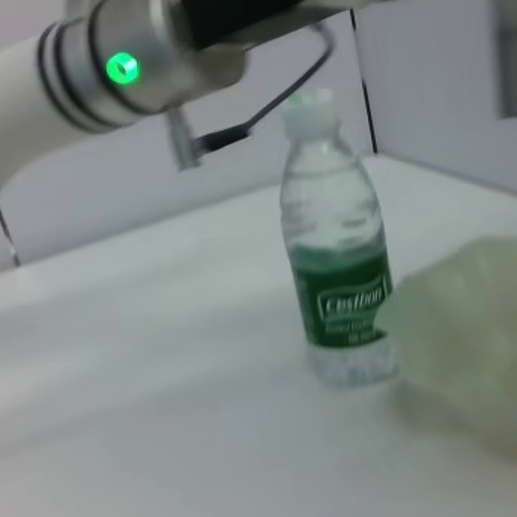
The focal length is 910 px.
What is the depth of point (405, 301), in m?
0.534
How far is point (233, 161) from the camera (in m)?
0.968
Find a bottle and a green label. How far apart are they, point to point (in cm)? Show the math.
Bottle: at (332, 224), depth: about 51.9 cm
Green label: at (341, 299), depth: about 53.2 cm
Gap in the image plane: about 4.4 cm
Depth gap = 53.2 - 51.9 = 1.3 cm
Distance = sqrt(gap in the image plane^2 + depth gap^2) = sqrt(4.4^2 + 1.3^2) = 4.6 cm
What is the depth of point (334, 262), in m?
0.524
